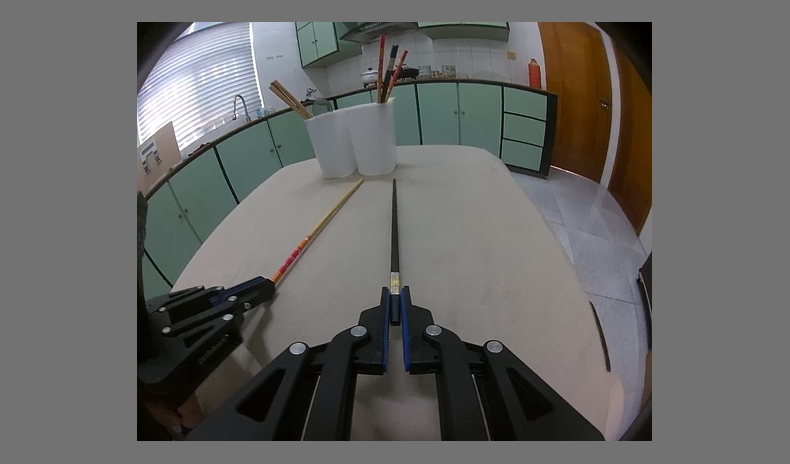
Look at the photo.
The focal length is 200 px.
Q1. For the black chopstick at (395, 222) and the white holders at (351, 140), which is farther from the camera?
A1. The white holders

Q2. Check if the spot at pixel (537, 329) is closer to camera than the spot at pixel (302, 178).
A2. Yes

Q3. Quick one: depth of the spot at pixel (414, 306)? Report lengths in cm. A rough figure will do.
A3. 10 centimeters

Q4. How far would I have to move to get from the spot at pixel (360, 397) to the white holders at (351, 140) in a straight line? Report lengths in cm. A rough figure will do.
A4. 32 centimeters

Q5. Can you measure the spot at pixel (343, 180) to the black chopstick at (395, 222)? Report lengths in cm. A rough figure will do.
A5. 17 centimeters

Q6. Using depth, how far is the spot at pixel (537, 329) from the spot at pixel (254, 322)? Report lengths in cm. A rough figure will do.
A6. 22 centimeters

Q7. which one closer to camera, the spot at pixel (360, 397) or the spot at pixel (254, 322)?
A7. The spot at pixel (360, 397)

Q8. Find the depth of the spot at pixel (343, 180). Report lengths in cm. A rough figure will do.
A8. 32 centimeters

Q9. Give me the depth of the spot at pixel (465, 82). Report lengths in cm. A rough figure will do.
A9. 108 centimeters

